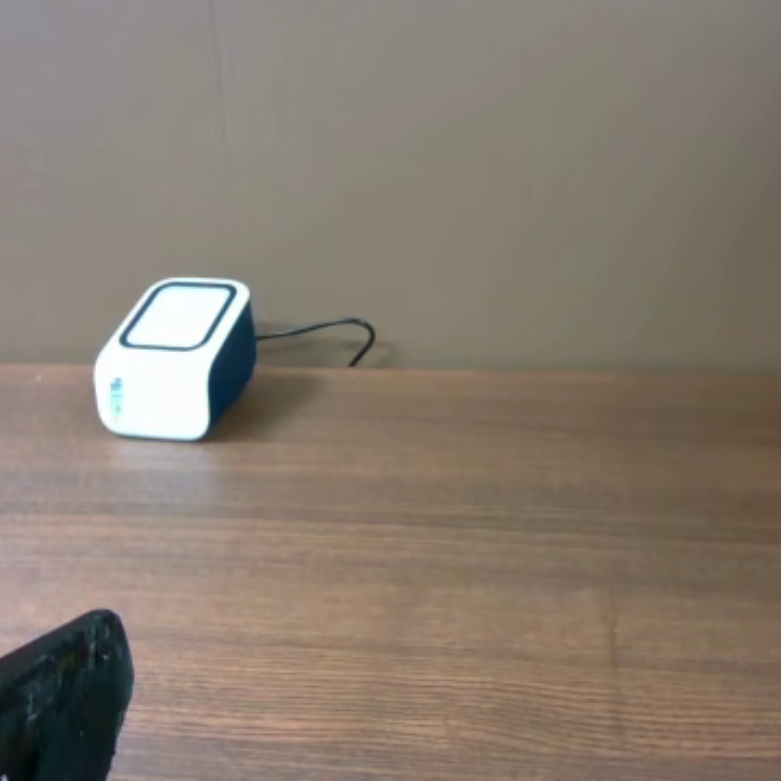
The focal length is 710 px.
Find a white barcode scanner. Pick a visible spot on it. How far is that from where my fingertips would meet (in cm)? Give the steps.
Where the fingertips would meet: pixel (467, 646), depth ~ 9.5 cm
White barcode scanner: pixel (178, 356), depth ~ 50.4 cm
Forward = object depth - fingertip depth = 50.4 - 9.5 = 40.9 cm
Right of the fingertips ~ -20.8 cm
Down from the fingertips ~ -5.7 cm
Total distance = sqrt(forward**2 + right**2 + down**2) = sqrt(40.9**2 + (-20.8)**2 + (-5.7)**2) = 46.2 cm
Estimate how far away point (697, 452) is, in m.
0.503
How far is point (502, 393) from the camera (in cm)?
58.7
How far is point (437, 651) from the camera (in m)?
0.336
